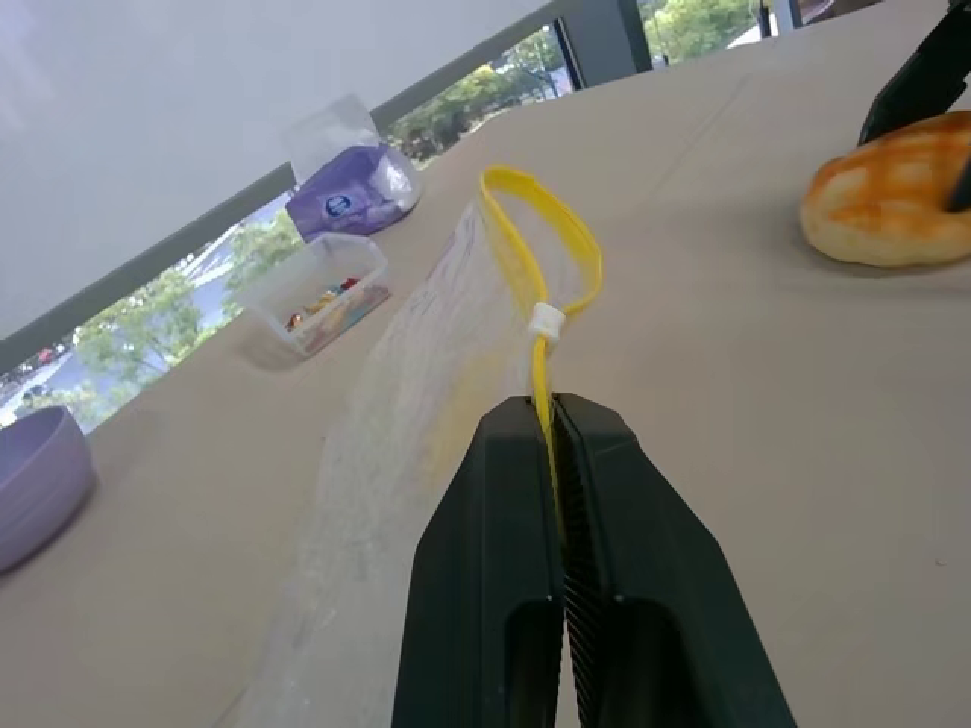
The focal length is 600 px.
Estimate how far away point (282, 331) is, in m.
0.38
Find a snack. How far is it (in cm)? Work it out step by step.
Location: (874, 203)
Endpoints: (886, 135), (886, 266)
Size in pixels = 266 - 135 = 131 px
Actual size: about 4.8 cm
Depth = focal length * actual size / size in pixels = 600 * 4.8 / 131 = 22.0 cm
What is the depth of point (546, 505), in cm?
6.5
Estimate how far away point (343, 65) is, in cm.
82.6
